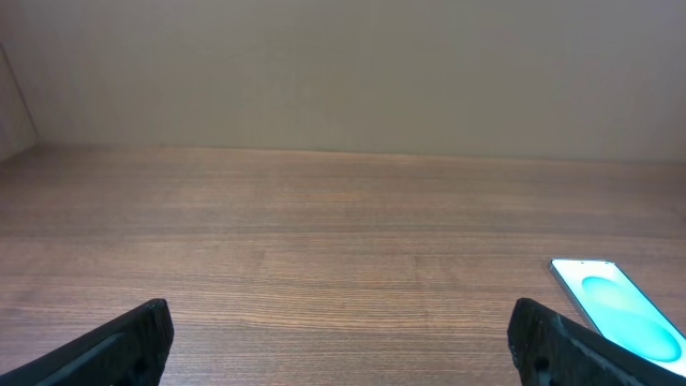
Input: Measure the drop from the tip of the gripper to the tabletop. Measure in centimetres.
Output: 17.5 cm.
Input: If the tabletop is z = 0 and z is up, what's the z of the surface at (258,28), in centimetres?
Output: 20.2 cm.
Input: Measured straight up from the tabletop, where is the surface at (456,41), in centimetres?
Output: 19.3 cm.
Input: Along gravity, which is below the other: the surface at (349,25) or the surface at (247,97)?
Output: The surface at (247,97).
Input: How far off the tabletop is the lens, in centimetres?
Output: 25.1 cm.
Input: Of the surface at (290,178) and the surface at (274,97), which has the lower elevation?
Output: The surface at (290,178).
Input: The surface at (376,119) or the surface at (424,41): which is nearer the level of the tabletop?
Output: The surface at (376,119).
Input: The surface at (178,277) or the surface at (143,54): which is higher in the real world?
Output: The surface at (143,54).
